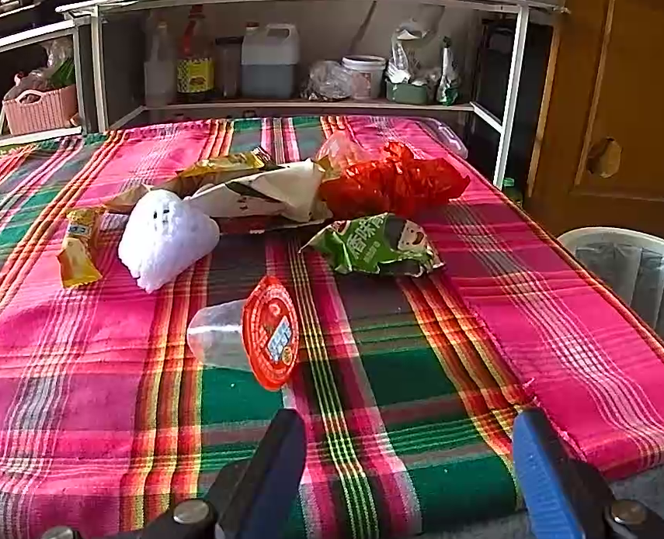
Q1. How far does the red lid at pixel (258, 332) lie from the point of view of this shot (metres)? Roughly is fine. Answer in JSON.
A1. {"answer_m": 0.19}

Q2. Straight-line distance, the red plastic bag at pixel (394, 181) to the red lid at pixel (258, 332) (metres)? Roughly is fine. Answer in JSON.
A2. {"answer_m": 0.16}

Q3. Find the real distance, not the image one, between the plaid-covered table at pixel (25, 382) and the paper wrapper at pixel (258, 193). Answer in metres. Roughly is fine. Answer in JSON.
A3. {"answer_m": 0.17}

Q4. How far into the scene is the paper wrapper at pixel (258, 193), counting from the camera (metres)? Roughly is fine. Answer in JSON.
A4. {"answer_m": 0.29}

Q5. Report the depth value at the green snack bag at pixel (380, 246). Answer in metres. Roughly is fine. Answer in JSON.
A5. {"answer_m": 0.28}

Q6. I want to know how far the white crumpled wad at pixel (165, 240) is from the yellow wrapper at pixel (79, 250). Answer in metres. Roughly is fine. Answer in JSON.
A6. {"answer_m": 0.06}

